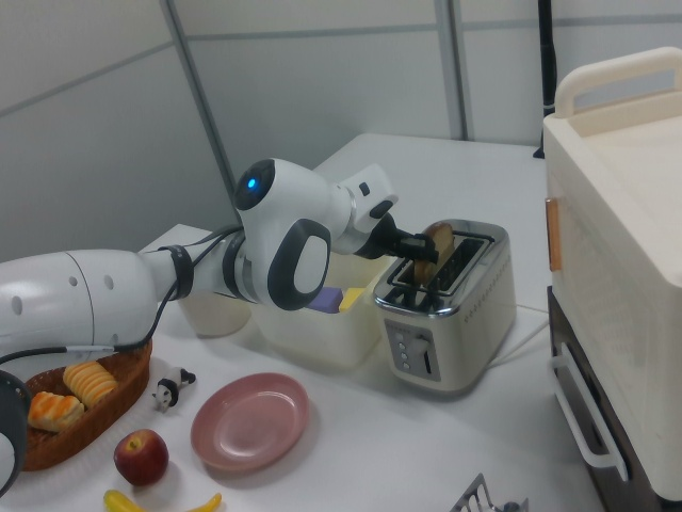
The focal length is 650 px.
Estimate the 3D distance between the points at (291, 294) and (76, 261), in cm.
25.0
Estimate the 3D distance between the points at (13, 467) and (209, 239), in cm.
38.4
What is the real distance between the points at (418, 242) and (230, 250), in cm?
26.5
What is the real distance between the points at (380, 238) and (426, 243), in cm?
7.1
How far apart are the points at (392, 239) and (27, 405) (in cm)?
50.8
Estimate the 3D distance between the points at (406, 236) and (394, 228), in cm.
2.4
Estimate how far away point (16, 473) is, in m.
0.54
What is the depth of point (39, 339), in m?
0.57
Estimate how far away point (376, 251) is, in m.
0.89
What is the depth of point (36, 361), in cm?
57.8
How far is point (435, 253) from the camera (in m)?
0.98
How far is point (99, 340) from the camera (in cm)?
60.2
